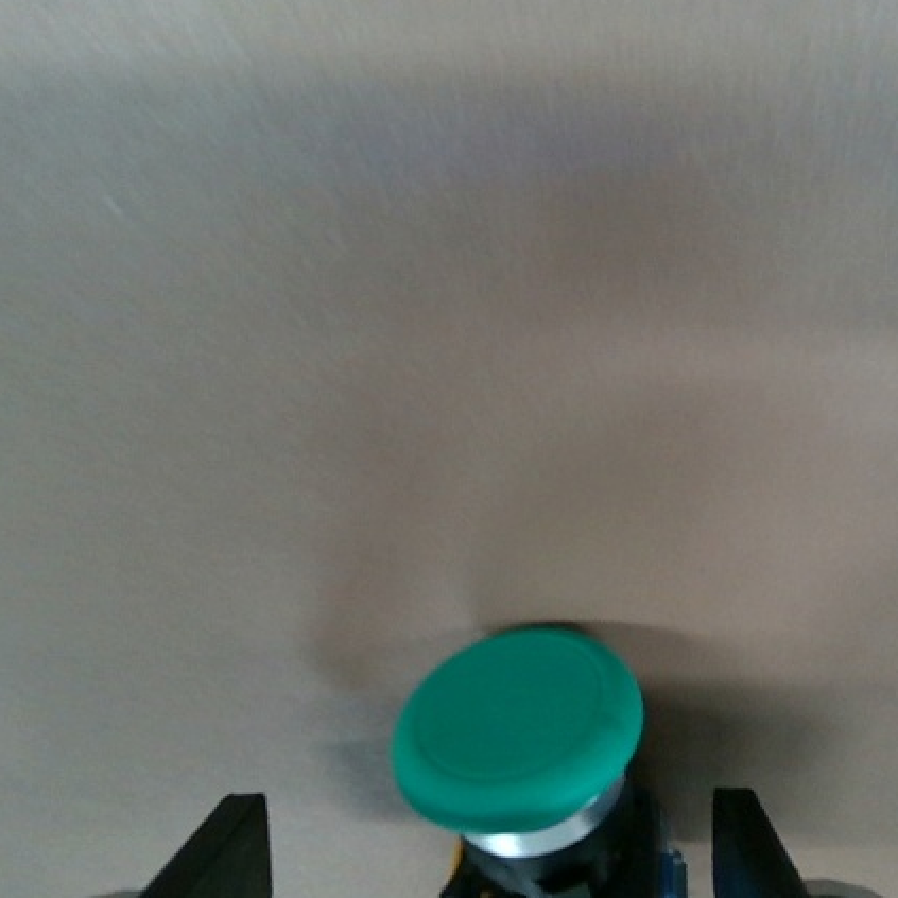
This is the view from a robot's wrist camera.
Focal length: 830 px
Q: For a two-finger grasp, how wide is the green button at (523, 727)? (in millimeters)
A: 37 mm
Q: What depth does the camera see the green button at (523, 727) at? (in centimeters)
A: 11.9 cm
